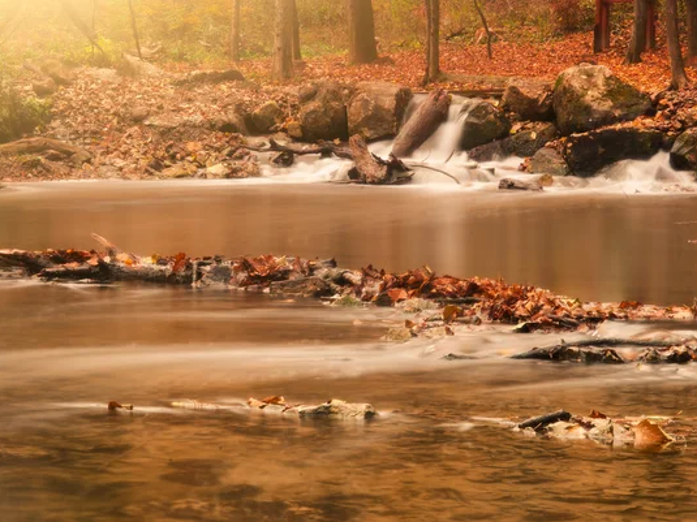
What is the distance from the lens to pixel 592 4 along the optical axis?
46842 mm

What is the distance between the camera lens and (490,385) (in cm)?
748

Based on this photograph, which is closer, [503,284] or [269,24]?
[503,284]

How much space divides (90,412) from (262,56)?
45.6 meters

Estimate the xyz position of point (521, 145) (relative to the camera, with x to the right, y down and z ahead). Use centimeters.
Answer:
(464, -310, 3053)

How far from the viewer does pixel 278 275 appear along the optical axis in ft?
41.3

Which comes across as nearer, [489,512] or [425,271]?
[489,512]

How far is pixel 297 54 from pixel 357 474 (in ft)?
125

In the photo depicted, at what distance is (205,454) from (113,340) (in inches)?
151

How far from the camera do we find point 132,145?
3315cm

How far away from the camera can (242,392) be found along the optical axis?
24.1ft

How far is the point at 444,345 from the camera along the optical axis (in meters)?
8.67

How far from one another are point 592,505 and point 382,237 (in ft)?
45.8

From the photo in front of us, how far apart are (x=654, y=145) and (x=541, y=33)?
21.2 m

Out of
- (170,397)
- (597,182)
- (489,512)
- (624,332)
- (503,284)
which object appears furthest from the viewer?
(597,182)

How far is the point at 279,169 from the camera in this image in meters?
32.3

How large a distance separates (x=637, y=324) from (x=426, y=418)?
3582 millimetres

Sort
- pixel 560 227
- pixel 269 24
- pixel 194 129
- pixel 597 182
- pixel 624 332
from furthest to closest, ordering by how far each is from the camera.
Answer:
pixel 269 24 → pixel 194 129 → pixel 597 182 → pixel 560 227 → pixel 624 332

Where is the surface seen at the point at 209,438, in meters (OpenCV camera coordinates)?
(-0.76, 0.96, 6.16)

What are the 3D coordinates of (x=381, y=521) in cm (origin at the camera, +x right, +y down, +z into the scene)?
(14, 110, 479)

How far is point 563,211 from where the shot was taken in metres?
22.9

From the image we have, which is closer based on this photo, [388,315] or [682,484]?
[682,484]

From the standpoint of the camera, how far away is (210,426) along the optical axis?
21.1ft
